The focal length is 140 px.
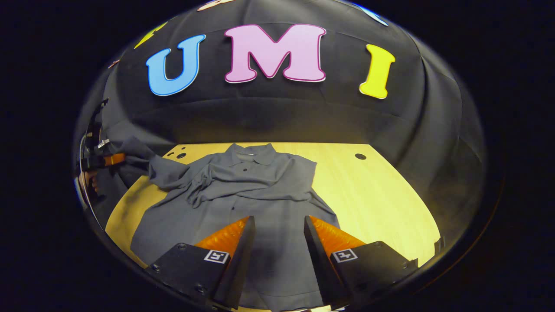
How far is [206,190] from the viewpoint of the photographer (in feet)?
1.194

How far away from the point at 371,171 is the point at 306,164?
0.896 ft

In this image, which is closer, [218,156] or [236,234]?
[236,234]

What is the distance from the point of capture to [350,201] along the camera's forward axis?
33.5 centimetres

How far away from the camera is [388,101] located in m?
0.466

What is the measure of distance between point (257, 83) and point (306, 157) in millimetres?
379

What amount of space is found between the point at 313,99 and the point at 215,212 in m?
0.551

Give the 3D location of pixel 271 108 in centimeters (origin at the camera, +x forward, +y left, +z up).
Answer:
(52.7, 2.7, 23.3)

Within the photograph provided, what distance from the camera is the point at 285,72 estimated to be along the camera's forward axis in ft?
1.324

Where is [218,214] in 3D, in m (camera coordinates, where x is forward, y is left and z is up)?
(0.294, 0.145, -0.153)

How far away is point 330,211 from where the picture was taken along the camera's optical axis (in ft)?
0.993

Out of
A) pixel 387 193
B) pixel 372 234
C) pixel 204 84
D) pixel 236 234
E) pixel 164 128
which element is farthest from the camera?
pixel 164 128

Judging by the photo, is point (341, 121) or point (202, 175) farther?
point (341, 121)

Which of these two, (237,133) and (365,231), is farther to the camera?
(237,133)

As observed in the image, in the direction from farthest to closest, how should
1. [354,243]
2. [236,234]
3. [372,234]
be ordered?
[372,234] > [236,234] > [354,243]

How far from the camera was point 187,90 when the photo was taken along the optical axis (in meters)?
0.417

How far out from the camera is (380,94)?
1.454ft

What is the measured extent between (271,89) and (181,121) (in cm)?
44.0

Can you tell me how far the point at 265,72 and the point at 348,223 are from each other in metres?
0.583

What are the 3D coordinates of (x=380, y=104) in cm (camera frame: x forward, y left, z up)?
(48.4, -49.6, 30.3)

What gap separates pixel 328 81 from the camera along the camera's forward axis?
1.416 feet

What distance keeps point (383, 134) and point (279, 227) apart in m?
0.747

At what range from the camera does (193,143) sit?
643mm
